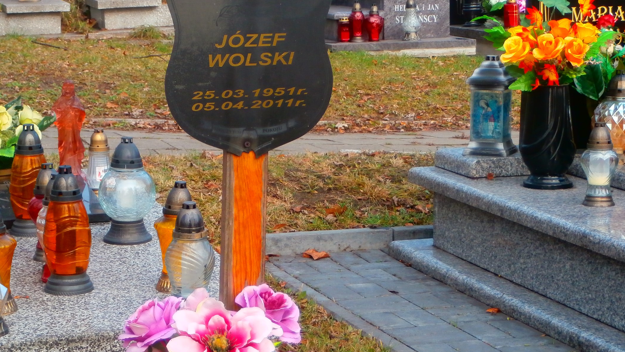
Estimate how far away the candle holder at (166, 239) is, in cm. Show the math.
Edge pixels: (181, 180), (156, 289)
Physical span ≈ 27.1 cm
Apparent span = √((181 - 156)² + (289 - 180)²) = 112 px
Focal length ≈ 1740 px
Depth = focal length · physical span / apparent span = 1740 · 27.1 / 112 = 421.0 cm
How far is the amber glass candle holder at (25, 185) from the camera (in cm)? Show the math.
Edge pixels: (33, 124), (18, 235)
Physical span ≈ 31.0 cm
Apparent span = √((33 - 18)² + (235 - 124)²) = 112 px
Depth = focal length · physical span / apparent span = 1740 · 31.0 / 112 = 481.6 cm
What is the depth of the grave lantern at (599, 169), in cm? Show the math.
Edge pixels: (599, 121), (599, 206)
Physical span ≈ 24.0 cm
Apparent span = 206 - 121 = 85 px
Depth = focal length · physical span / apparent span = 1740 · 24.0 / 85 = 491.3 cm
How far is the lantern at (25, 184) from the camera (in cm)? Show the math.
Edge pixels: (34, 124), (18, 236)
Physical span ≈ 31.2 cm
Apparent span = √((34 - 18)² + (236 - 124)²) = 113 px
Depth = focal length · physical span / apparent span = 1740 · 31.2 / 113 = 480.4 cm
